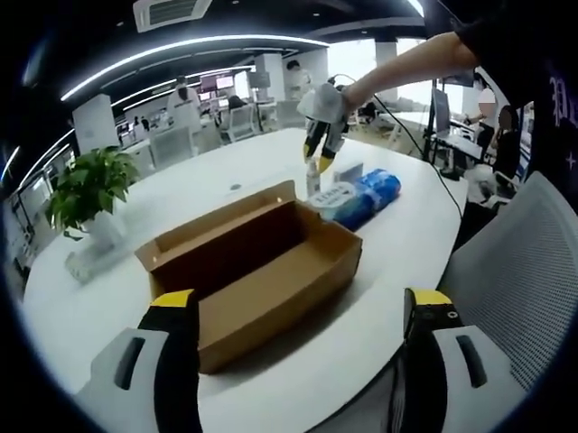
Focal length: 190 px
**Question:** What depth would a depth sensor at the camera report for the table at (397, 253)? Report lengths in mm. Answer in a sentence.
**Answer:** In this image, the depth of the table at (397, 253) is roughly 336 mm.

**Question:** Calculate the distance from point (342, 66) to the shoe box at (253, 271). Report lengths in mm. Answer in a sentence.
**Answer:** The direct distance between point (342, 66) and the shoe box at (253, 271) works out to 6066 mm.

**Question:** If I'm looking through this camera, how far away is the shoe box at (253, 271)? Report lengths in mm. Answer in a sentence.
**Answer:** The shoe box at (253, 271) appears at a camera distance of 330 mm.

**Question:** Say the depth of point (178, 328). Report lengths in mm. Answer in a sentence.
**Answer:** Looking through the camera, point (178, 328) is about 61 mm away.

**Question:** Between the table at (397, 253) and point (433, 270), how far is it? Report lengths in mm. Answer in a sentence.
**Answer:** Point (433, 270) and the table at (397, 253) sit about 85 mm from each other.

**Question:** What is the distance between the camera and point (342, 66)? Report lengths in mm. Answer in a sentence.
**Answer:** The image puts point (342, 66) at a depth of 4346 mm.

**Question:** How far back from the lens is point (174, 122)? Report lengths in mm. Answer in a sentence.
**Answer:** From the look of it, point (174, 122) is 2105 mm from the camera.

